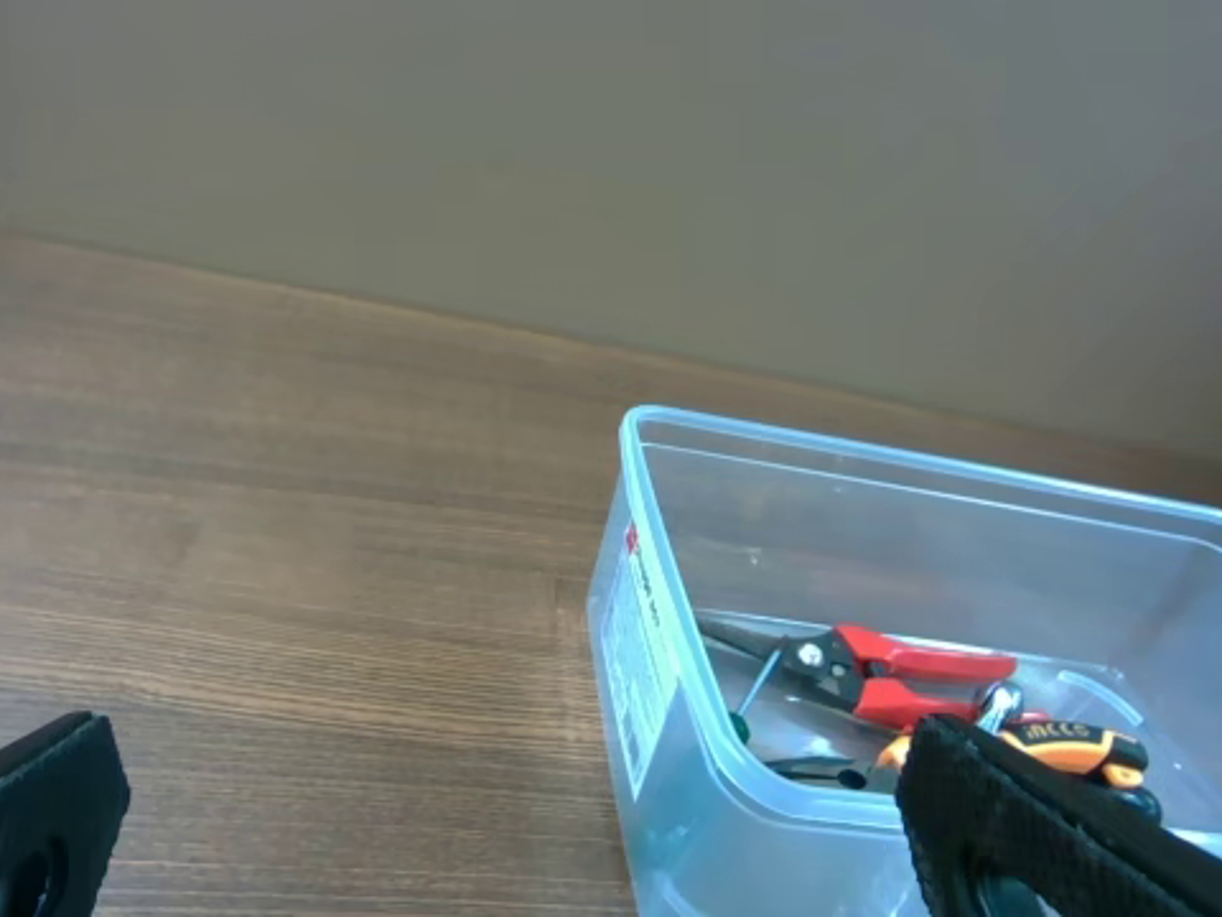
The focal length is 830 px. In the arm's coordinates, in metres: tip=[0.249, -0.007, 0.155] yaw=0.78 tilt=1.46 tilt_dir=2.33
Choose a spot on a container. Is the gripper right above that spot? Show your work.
Container: pixel (790, 531)
Where the gripper would land: below the picture
Error right in the picture ≈ 0.151 m
Error up in the picture ≈ 0.233 m
Picture right, in the arm's axes = (cos(yaw), sin(yaw)) = (cos(0.78), sin(0.78)) = (0.711, 0.703)
Picture up, in the arm's axes = (-sin(yaw), cos(yaw)) = (-0.703, 0.711)
Move = error right * picture right + error up * picture up = 0.151 * (0.711, 0.703) + 0.233 * (-0.703, 0.711) = (-0.056, 0.272) m
New position = tip + move = (0.249, -0.007) + (-0.056, 0.272) = (0.193, 0.265) m
Length of the move = sqrt((-0.056)^2 + 0.272^2) = 0.278 m
Lined up (within 0.02 m)? 0.278 >= 0.02, so no
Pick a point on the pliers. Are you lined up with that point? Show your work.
Pliers: pixel (849, 666)
Where the gripper would land: below the picture
Error right in the picture ≈ 0.186 m
Error up in the picture ≈ 0.195 m
Picture right, in the arm's axes = (cos(yaw), sin(yaw)) = (cos(0.78), sin(0.78)) = (0.711, 0.703)
Picture up, in the arm's axes = (-sin(yaw), cos(yaw)) = (-0.703, 0.711)
Move = error right * picture right + error up * picture up = 0.186 * (0.711, 0.703) + 0.195 * (-0.703, 0.711) = (-0.005, 0.269) m
New position = tip + move = (0.249, -0.007) + (-0.005, 0.269) = (0.244, 0.262) m
Length of the move = sqrt((-0.005)^2 + 0.269^2) = 0.269 m
Lined up (within 0.02 m)? 0.269 >= 0.02, so no
